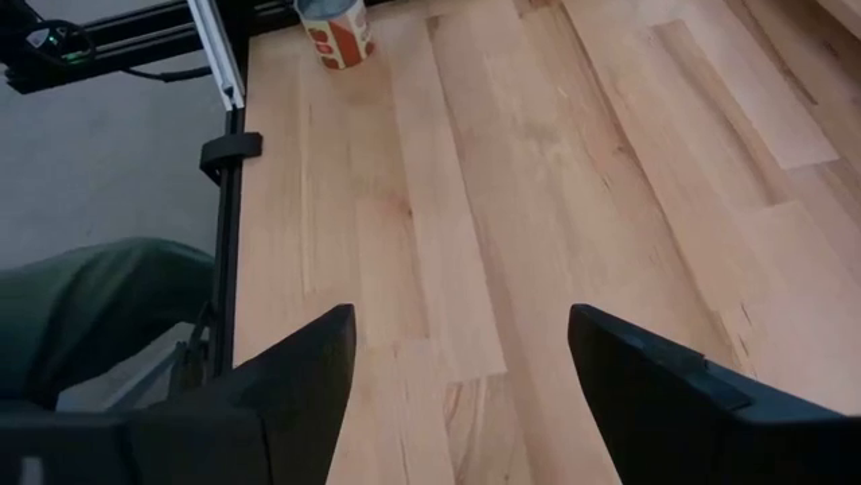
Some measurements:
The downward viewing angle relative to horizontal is 62 degrees.
